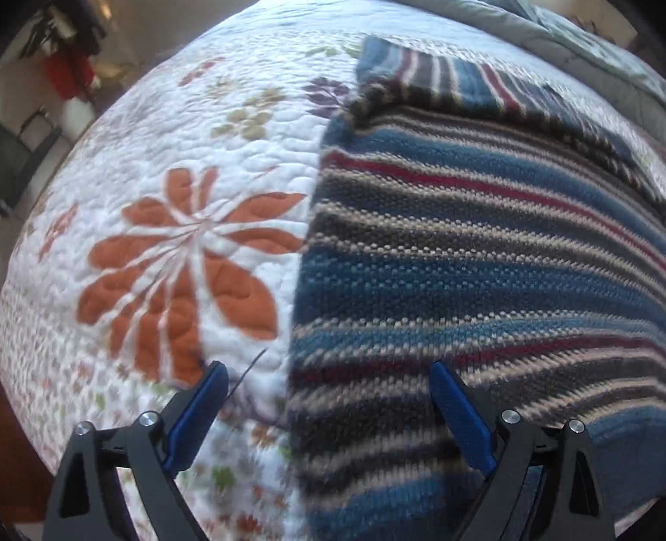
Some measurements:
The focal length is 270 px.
closer: the surface at (378, 213) or the white floral quilt at (177, 166):
the surface at (378, 213)
depth reading for the striped knit sweater at (480, 262):
12.9 centimeters
closest between the surface at (540, 228) and the surface at (351, 363):
the surface at (351, 363)
